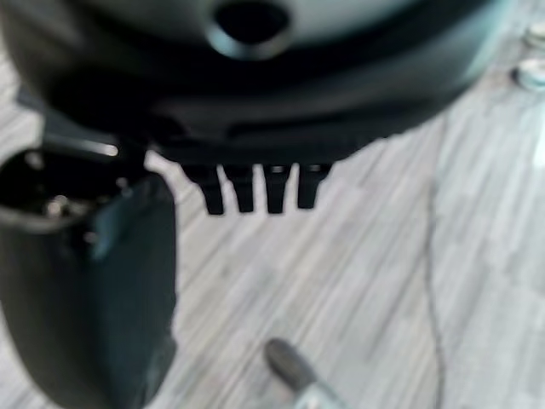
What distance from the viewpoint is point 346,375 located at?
0.614m

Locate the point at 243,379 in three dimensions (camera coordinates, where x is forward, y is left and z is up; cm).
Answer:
(57.2, 6.3, -36.8)

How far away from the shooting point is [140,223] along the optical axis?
0.069 meters

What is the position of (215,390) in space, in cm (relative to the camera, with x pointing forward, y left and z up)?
(55.9, 12.3, -38.3)

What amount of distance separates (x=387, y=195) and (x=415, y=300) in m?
0.320

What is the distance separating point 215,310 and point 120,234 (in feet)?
2.025

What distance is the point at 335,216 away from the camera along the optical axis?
2.543ft

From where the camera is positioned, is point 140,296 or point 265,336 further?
point 265,336

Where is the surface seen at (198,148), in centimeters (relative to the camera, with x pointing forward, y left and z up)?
(6.4, 1.8, 1.6)

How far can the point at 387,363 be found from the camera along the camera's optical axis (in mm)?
639

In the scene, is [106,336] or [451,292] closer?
[106,336]

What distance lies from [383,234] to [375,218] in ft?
0.179

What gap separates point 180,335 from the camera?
1.960 ft

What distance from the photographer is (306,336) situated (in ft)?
2.081

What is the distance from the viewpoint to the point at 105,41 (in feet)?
0.143

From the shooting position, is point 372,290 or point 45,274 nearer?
point 45,274

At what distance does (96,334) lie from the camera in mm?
66

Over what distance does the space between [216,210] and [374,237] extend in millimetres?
714

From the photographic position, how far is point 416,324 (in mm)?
687

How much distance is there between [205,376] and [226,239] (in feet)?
1.037

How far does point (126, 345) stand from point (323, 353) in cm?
64.8
